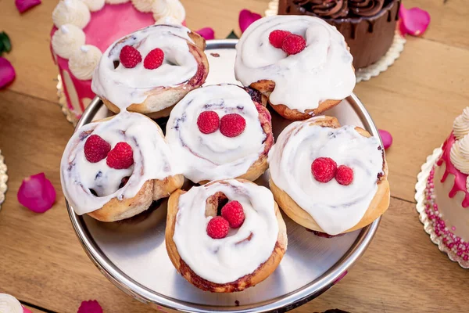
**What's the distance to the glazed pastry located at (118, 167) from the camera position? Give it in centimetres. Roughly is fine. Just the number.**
68

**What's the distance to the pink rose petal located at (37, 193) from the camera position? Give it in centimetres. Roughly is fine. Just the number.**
85

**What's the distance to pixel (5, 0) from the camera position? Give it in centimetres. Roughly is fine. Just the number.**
103

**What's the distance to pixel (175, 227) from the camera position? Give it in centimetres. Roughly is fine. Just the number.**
66

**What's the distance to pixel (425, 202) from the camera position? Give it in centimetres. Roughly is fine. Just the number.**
85

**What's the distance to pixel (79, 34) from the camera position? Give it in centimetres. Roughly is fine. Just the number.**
83

